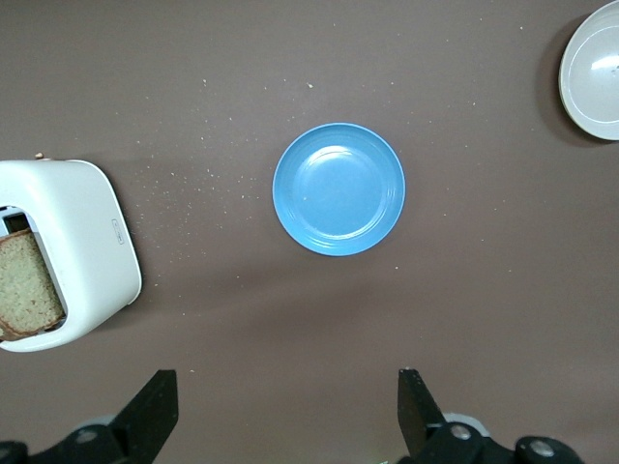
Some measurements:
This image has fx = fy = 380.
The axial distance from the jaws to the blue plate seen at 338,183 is 16.5 in.
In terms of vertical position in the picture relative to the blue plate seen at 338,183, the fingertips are further down.
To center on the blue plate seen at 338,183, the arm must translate right.
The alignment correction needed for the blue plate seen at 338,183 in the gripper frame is 1.9 in right and 4.2 in up.
